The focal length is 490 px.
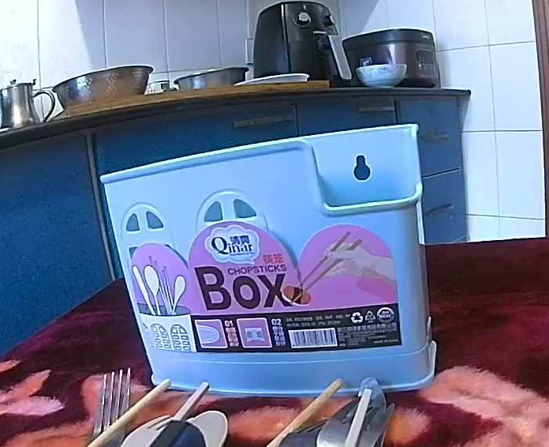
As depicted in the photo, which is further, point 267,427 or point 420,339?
point 420,339

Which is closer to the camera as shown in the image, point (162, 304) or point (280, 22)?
point (162, 304)

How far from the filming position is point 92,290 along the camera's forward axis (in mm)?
770

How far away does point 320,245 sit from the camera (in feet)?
0.81

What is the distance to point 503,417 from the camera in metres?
0.20

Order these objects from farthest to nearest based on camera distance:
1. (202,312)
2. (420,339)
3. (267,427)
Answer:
(202,312) > (420,339) > (267,427)

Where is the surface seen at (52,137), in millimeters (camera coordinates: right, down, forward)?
(-362, -142, 712)

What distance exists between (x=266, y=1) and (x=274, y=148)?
1566 millimetres

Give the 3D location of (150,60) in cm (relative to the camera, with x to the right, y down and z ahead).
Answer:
(-38.7, -48.0, 135.6)

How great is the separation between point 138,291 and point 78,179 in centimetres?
52.2

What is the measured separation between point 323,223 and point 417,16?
1644mm

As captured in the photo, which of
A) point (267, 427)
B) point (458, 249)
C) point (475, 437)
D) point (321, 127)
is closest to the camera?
point (475, 437)

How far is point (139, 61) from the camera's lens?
1.33m

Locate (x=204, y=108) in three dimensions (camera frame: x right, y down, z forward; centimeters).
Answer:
(-13.9, -21.6, 90.0)

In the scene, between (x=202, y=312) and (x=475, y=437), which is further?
(x=202, y=312)

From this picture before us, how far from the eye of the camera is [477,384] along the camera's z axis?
0.773 feet

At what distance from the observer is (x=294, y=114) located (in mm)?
1056

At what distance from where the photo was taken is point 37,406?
0.963 feet

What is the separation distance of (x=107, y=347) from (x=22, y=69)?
1.02 m

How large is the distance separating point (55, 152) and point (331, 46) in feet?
2.78

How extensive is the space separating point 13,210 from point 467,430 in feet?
2.31

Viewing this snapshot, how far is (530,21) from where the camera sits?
1318 millimetres

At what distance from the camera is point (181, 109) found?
86.4cm
